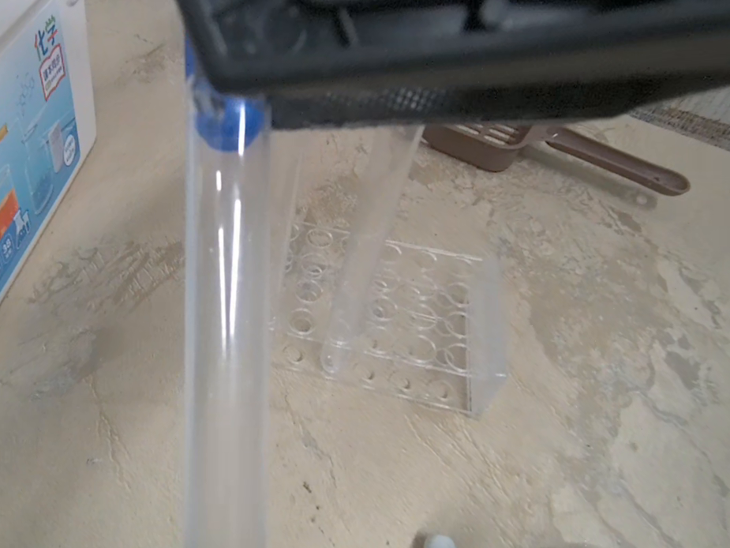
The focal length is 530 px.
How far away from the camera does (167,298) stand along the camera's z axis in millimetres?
292

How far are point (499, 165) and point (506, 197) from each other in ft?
0.079

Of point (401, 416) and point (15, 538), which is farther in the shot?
point (401, 416)

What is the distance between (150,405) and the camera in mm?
248

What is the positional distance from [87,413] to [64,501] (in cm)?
4.2

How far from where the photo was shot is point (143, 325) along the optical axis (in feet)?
0.908

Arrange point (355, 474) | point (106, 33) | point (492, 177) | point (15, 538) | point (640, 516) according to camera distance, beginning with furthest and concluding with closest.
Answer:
point (106, 33) → point (492, 177) → point (640, 516) → point (355, 474) → point (15, 538)

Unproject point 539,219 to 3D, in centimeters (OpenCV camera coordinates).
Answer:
(11.1, -3.3, 40.4)

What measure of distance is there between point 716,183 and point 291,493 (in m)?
0.391

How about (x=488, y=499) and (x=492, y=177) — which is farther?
(x=492, y=177)

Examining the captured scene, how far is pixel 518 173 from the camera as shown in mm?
436

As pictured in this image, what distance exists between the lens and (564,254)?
384 mm

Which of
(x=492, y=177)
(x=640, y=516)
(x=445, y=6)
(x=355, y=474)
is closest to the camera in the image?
(x=445, y=6)

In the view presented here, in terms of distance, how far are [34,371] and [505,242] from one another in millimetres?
299

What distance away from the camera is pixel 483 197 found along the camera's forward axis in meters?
0.410

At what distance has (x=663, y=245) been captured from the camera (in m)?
0.409

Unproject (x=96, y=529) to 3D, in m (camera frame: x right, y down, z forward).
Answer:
(-0.115, 0.104, 0.204)

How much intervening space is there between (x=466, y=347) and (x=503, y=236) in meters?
0.099

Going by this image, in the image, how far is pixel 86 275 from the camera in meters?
0.289

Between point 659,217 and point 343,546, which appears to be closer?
point 343,546

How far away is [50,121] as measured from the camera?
0.910ft

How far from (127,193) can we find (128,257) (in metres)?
0.058

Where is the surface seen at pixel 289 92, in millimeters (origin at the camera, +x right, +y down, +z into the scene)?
(-10, -20, 64)
